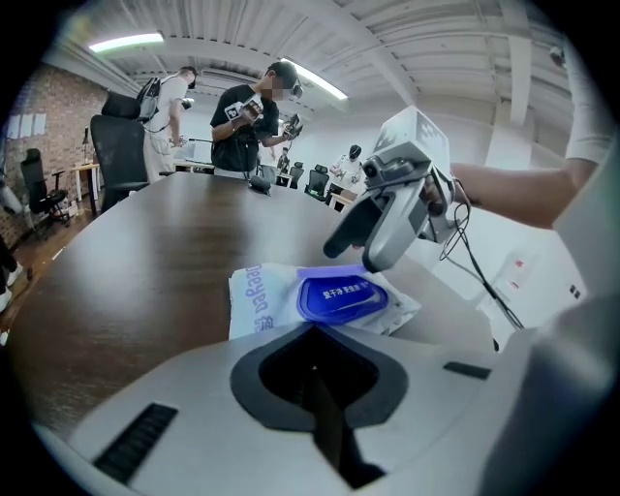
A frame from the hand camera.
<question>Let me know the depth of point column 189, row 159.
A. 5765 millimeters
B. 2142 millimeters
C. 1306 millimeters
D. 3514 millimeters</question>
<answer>C</answer>
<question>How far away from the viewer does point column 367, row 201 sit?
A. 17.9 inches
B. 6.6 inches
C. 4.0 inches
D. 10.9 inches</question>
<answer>B</answer>
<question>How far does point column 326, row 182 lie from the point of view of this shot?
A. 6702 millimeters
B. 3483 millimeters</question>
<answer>B</answer>
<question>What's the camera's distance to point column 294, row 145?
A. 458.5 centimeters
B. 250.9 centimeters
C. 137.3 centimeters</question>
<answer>A</answer>
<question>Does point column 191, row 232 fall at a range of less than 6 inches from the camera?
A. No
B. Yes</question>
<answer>A</answer>
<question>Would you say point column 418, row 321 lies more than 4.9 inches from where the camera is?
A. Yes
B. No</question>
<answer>A</answer>
